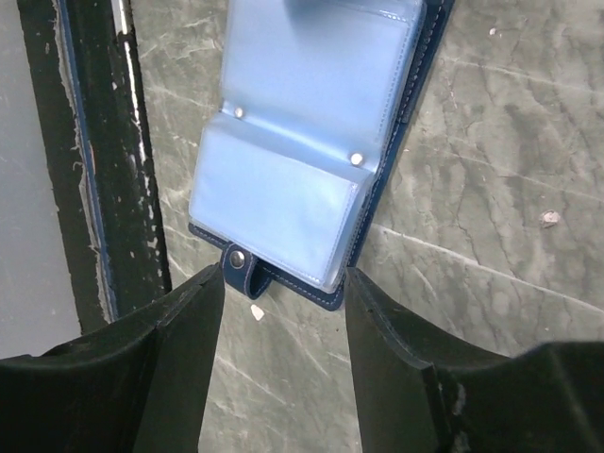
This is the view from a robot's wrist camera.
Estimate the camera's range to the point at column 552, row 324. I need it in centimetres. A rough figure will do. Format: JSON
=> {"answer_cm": 16}
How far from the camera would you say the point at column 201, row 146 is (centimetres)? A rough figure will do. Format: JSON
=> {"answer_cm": 22}
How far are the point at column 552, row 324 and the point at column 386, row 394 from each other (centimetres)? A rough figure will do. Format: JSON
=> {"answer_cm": 12}
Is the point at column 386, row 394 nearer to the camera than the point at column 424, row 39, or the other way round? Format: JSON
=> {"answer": "point at column 386, row 394"}
